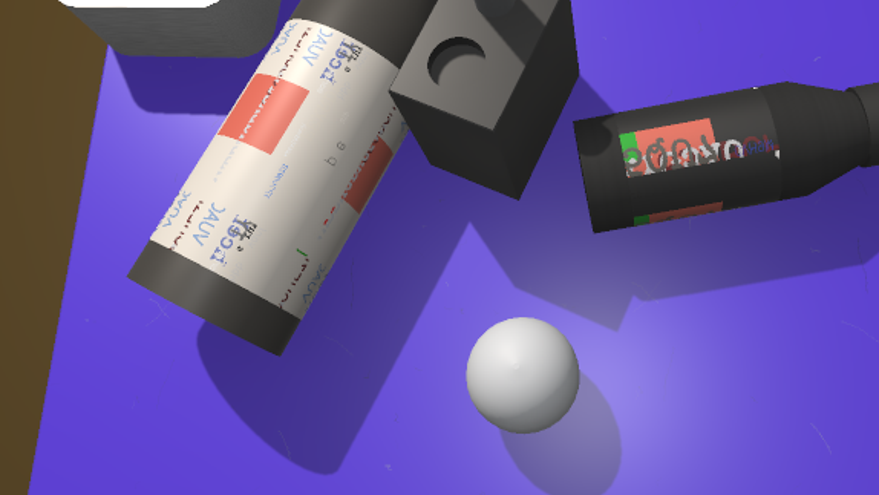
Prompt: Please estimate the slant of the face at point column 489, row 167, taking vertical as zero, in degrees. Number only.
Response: 0

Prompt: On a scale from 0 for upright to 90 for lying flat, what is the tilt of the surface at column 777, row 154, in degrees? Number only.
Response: 59

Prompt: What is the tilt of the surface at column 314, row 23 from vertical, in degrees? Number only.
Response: 76

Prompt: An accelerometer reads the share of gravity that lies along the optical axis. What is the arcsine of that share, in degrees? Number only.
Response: 70

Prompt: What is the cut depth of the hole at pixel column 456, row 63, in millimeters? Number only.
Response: 6

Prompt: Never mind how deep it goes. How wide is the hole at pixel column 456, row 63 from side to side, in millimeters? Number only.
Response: 20

